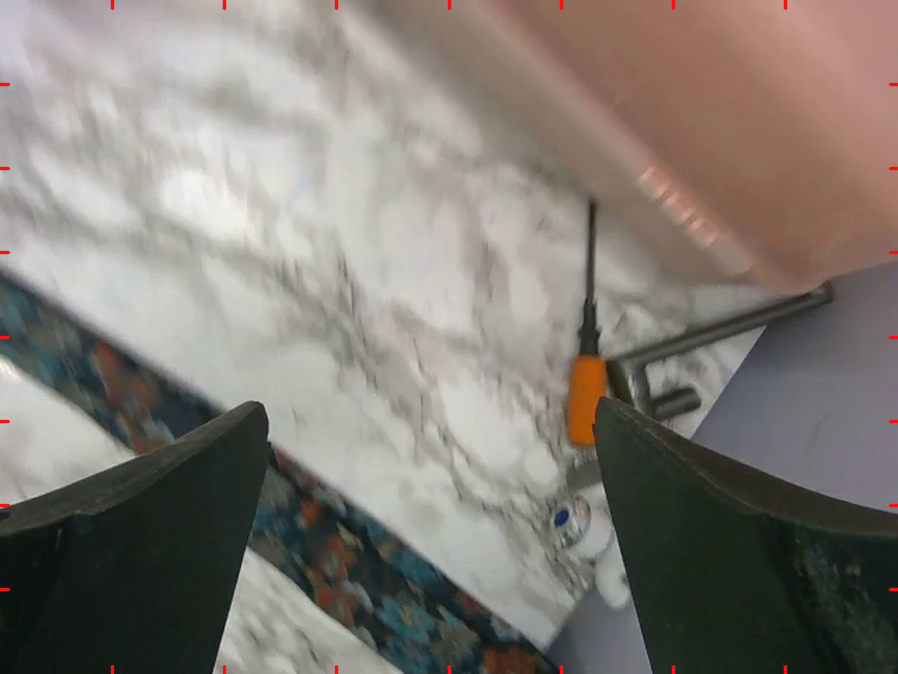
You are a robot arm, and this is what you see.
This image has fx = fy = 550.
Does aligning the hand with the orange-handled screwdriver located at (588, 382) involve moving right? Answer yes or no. Yes
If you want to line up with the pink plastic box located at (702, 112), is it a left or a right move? Right
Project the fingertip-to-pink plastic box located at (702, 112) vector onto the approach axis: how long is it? Roughly 6.3 inches
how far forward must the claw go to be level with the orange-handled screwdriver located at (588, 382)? Roughly 5.8 inches
